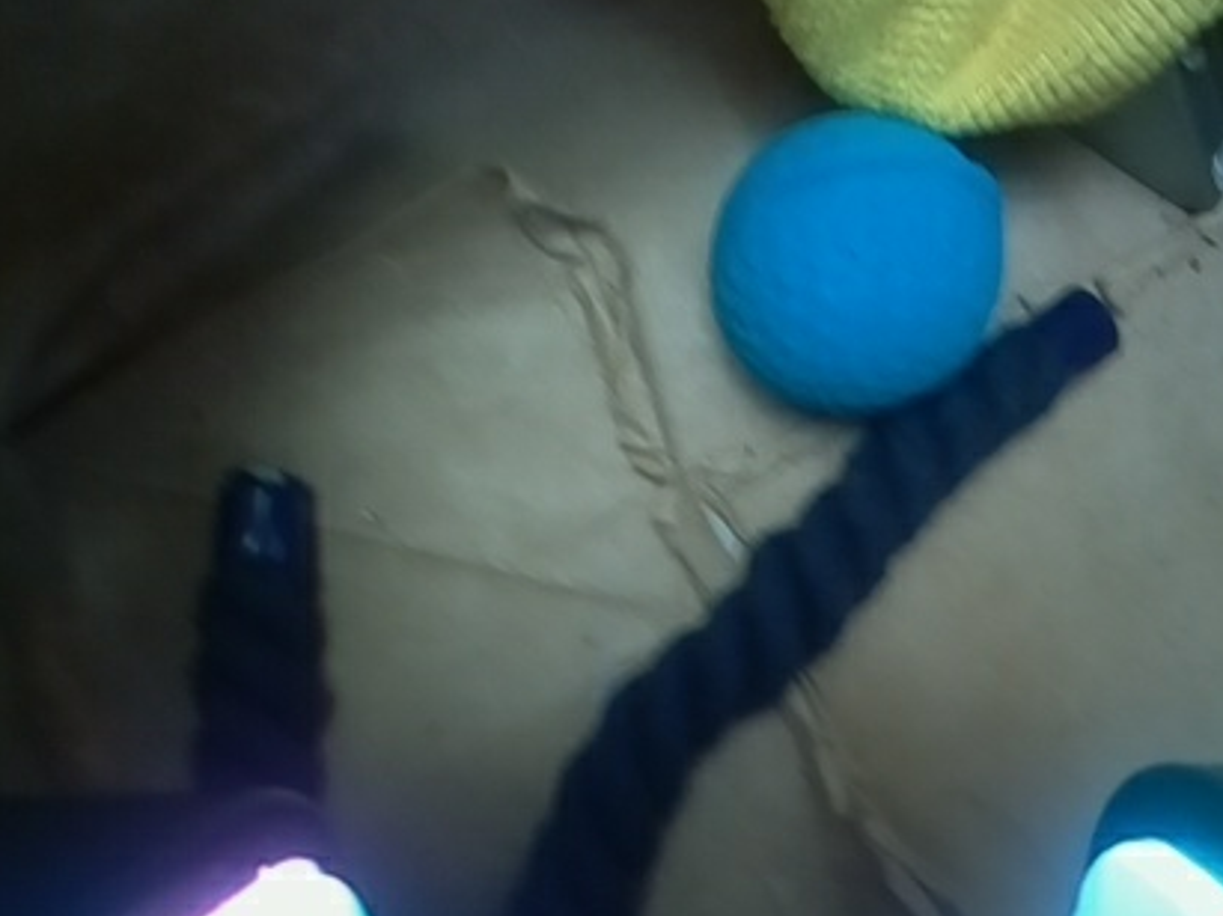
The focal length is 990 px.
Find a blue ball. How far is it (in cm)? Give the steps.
Position in the image: (864, 230)
Opposite edges: (856, 114), (856, 414)
Apparent size = 414 - 114 = 300 px
Real size ~ 4.2 cm
Depth = focal length * real size / apparent size = 990 * 4.2 / 300 = 13.9 cm
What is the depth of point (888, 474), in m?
0.15
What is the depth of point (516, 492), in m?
0.16
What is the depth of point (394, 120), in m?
0.16
